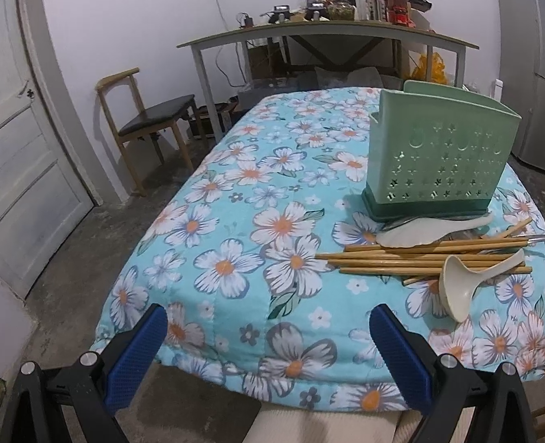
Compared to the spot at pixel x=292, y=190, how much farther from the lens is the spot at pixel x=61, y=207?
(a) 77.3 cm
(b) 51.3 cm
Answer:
(a)
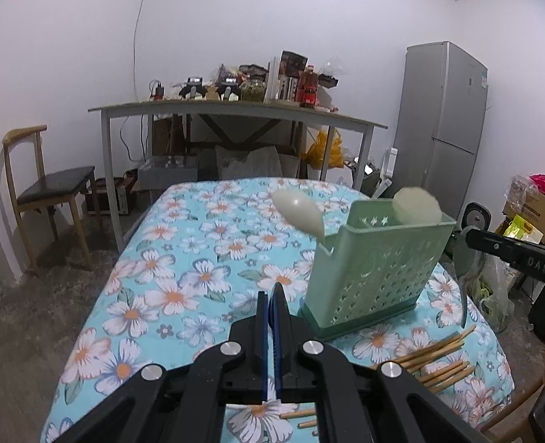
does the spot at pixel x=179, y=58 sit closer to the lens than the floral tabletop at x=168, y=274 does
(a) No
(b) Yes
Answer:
(a)
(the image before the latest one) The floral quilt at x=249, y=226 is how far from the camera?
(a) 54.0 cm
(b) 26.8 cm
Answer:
(b)
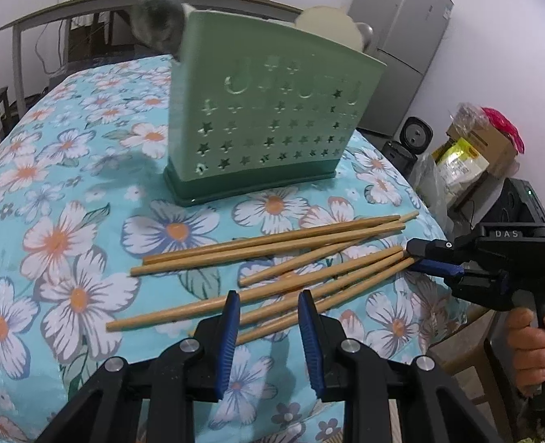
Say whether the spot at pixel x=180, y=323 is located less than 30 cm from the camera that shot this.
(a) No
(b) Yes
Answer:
(b)
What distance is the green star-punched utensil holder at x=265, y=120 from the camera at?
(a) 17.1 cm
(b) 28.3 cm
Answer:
(a)
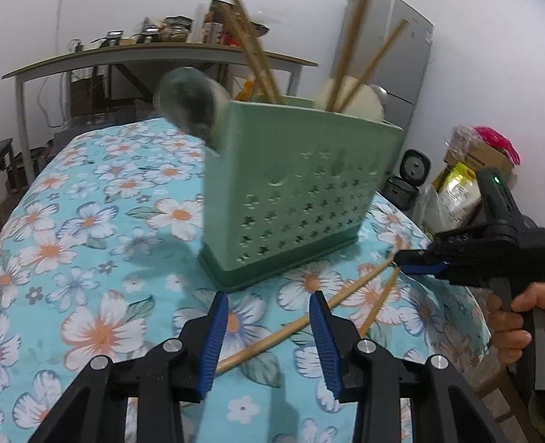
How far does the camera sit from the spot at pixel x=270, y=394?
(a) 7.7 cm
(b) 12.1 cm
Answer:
(b)
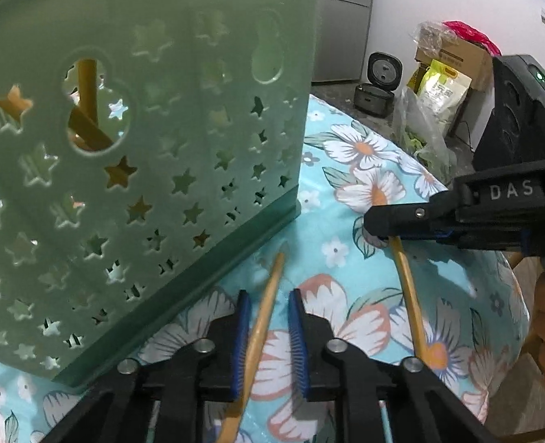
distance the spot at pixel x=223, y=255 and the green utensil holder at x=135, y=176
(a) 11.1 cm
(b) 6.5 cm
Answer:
(b)
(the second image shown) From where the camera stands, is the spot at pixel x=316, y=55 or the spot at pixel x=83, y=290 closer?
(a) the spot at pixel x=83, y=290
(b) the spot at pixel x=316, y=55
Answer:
(a)
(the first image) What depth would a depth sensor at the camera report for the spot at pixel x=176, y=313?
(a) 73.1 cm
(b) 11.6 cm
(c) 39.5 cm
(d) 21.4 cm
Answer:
(d)
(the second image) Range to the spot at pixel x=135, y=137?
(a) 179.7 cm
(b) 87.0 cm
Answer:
(a)
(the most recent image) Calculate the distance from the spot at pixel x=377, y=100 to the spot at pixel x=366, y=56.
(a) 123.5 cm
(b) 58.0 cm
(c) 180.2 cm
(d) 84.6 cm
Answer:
(d)
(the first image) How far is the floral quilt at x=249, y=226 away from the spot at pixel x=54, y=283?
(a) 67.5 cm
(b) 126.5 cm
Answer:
(b)
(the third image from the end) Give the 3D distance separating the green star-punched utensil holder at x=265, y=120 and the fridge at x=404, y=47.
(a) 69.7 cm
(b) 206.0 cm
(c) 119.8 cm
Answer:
(b)
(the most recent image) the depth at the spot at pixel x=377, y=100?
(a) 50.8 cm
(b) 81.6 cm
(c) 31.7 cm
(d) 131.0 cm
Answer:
(d)
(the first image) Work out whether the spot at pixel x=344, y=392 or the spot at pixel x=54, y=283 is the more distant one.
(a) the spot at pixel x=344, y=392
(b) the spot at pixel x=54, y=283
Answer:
(b)
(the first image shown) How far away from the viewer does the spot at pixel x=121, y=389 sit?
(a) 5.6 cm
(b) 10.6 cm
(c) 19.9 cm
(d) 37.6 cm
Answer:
(a)
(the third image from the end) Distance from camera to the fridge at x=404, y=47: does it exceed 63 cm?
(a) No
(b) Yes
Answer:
(b)
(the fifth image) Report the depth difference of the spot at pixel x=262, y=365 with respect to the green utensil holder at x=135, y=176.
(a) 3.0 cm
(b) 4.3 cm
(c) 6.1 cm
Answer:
(a)
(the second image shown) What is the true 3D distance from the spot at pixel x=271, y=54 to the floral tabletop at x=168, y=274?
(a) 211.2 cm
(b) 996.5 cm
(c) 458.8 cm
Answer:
(a)
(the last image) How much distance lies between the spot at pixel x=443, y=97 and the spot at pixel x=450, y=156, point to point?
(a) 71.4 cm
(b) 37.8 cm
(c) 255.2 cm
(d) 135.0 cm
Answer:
(b)
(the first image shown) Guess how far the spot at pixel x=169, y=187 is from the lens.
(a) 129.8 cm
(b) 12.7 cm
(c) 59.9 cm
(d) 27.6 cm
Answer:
(a)
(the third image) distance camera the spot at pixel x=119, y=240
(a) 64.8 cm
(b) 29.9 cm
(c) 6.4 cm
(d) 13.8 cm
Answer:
(d)
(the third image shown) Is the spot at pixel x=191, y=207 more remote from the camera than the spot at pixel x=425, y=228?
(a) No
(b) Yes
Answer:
(a)
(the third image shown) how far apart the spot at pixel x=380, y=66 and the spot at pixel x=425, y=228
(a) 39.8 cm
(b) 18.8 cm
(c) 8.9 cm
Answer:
(b)
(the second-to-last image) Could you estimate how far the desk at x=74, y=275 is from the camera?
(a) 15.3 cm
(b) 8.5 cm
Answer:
(a)
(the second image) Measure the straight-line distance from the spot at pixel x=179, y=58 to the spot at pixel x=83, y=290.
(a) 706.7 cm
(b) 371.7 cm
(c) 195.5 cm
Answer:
(c)
